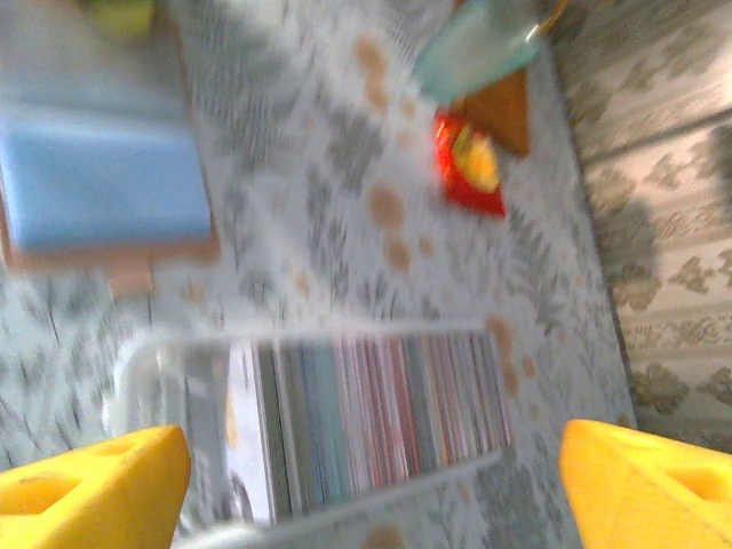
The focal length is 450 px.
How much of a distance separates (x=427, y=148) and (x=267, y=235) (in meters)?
0.204

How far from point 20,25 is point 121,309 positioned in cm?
15.6

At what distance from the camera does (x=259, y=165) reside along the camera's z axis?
311 millimetres

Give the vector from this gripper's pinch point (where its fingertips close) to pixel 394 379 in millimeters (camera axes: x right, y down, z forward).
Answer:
(14, 28, 178)

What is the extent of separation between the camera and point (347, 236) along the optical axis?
1.135ft

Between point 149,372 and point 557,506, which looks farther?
point 557,506

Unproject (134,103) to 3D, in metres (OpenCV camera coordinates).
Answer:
(-0.137, -0.100, 0.259)

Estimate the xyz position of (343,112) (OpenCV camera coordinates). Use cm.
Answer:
(-2.1, -13.5, 37.2)

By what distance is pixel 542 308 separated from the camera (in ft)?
1.641

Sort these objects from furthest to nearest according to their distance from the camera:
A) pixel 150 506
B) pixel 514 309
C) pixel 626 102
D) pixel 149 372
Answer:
1. pixel 626 102
2. pixel 514 309
3. pixel 149 372
4. pixel 150 506

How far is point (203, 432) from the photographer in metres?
0.247

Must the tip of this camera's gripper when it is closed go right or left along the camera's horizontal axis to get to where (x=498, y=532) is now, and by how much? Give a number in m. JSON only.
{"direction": "right", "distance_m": 0.109}

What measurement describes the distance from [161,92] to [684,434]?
692mm

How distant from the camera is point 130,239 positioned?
0.791 feet

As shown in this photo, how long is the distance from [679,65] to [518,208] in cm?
31.2

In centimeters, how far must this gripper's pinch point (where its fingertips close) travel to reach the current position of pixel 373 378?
17.0

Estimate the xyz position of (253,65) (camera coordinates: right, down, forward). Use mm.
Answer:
(-85, -153, 326)

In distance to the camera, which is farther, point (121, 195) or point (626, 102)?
point (626, 102)

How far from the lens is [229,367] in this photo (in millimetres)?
229

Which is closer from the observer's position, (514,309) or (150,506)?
(150,506)

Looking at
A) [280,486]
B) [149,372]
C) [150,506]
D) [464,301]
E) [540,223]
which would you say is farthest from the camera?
[540,223]

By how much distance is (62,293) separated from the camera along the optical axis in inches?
8.75

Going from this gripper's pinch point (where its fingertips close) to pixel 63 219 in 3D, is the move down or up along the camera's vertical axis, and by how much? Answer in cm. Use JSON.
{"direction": "up", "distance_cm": 6.3}

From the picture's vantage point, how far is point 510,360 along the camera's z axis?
0.442m

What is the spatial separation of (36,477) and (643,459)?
0.097 meters

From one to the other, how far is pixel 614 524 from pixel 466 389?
239 millimetres

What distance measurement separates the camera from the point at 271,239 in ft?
0.996
